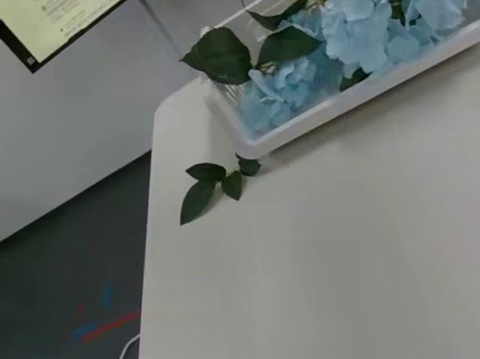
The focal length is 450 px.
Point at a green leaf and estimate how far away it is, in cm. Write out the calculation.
Position in the image: (220, 53)
Edge pixels: (200, 41), (247, 80)
Size in the image = √((247 - 200)² + (80 - 41)²) = 61 px
True size ≈ 8.0 cm
Distance = focal length · true size / size in the image = 450 · 8.0 / 61 = 59.0 cm
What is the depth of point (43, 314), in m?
2.096
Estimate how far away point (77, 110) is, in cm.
240.5
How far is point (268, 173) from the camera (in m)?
0.599
